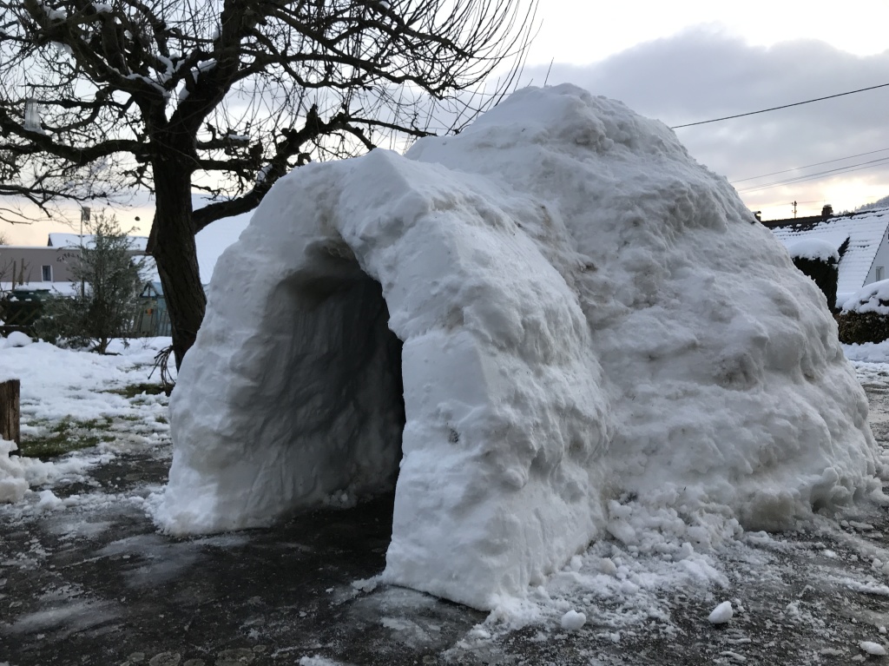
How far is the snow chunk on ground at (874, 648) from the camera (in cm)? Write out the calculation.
Edge pixels: (859, 646), (885, 650)
True size: about 8.7 cm
Size in pixels = sqrt((885 - 859)^2 + (650 - 646)^2) = 26 px
Focal length: about 700 px
Depth = focal length * true size / size in pixels = 700 * 8.7 / 26 = 234.2 cm
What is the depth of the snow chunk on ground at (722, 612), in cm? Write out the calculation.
Edge pixels: (709, 623), (730, 602)
True size: about 10.4 cm
Size in pixels = sqrt((730 - 709)^2 + (623 - 602)^2) = 30 px
Depth = focal length * true size / size in pixels = 700 * 10.4 / 30 = 242.7 cm
